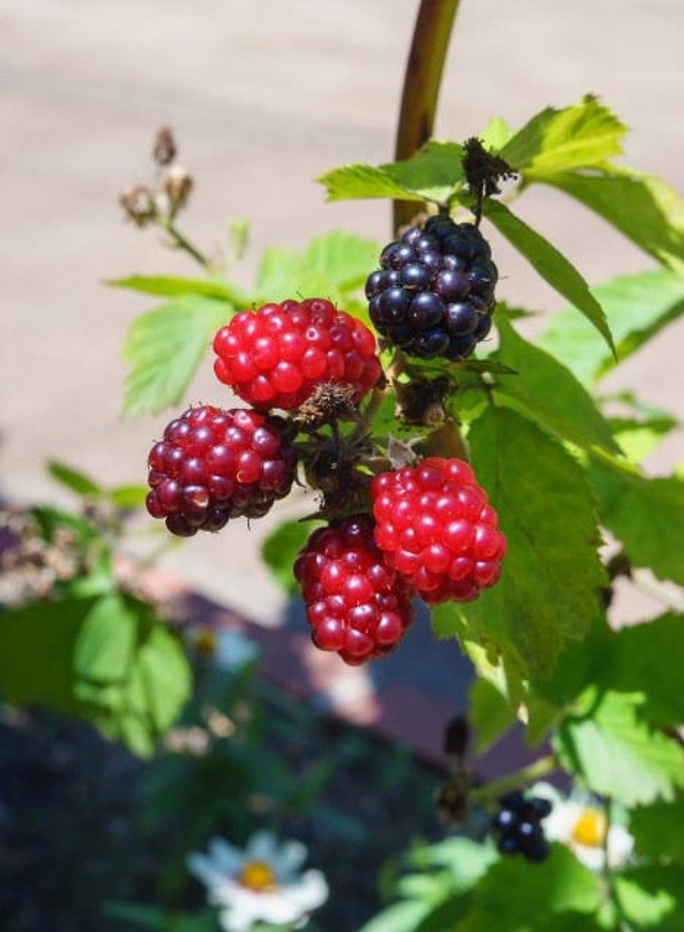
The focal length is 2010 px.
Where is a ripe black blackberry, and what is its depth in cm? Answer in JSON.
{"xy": [434, 290], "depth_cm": 29.2}
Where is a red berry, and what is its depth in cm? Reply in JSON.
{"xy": [295, 353], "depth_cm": 29.0}
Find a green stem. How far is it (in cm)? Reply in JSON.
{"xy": [514, 780], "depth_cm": 43.7}
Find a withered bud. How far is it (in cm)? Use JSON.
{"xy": [325, 405], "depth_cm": 28.7}
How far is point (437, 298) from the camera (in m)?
0.291
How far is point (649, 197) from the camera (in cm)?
36.4
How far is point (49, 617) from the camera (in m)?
0.622
